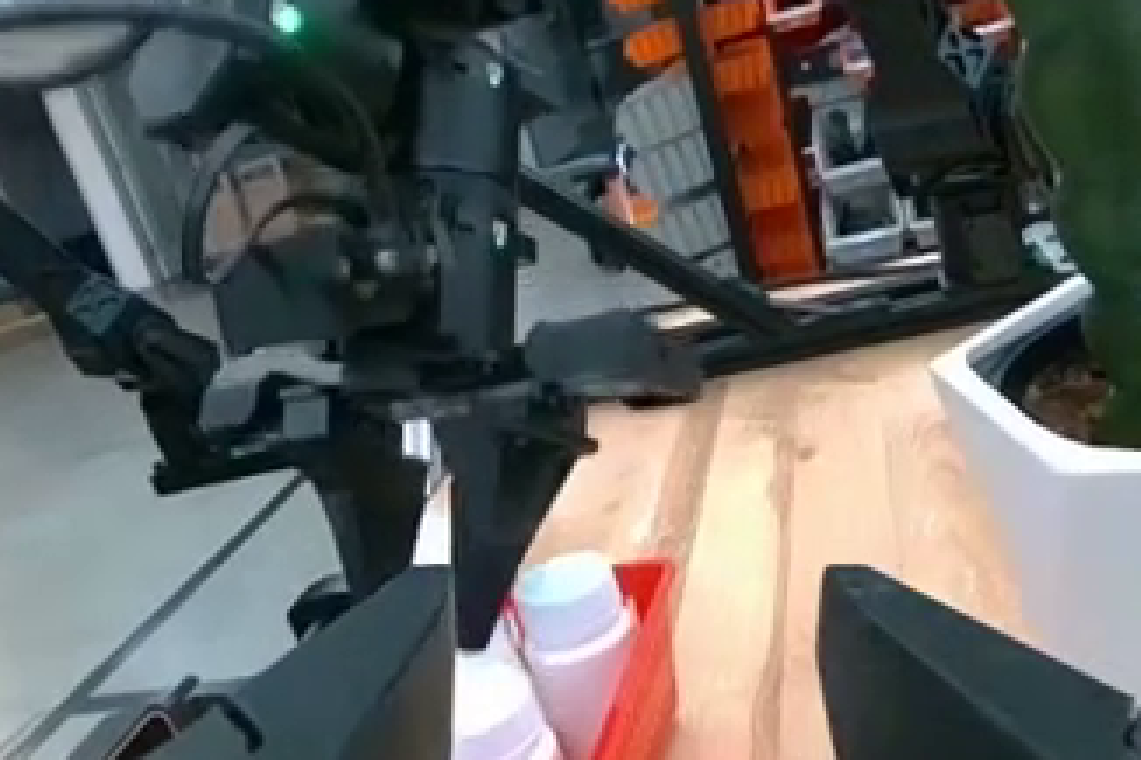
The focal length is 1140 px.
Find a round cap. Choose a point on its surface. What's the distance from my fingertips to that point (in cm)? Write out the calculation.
Where the fingertips would meet: at (628, 607), depth ≈ 10.9 cm
Round cap: at (568, 590), depth ≈ 37.1 cm
Forward = object depth − fingertip depth = 37.1 − 10.9 = 26.2 cm
Right of the fingertips ≈ 0.6 cm
Down from the fingertips ≈ 3.9 cm
Straight-line distance = √(forward² + right² + down²) = √(26.2² + 0.6² + 3.9²) = 26.5 cm
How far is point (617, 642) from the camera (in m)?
0.370
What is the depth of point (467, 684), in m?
0.344
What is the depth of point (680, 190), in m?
2.580
